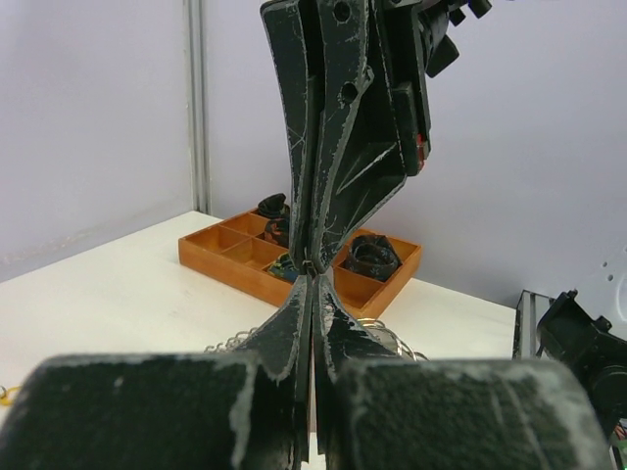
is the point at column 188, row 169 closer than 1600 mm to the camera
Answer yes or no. Yes.
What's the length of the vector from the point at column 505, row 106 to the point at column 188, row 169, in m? 0.672 m.
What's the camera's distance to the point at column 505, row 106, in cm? 59.7 cm.
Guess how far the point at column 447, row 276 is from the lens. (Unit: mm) 731 mm.
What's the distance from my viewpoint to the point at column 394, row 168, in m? 0.210 m.
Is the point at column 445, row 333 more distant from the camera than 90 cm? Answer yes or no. No.
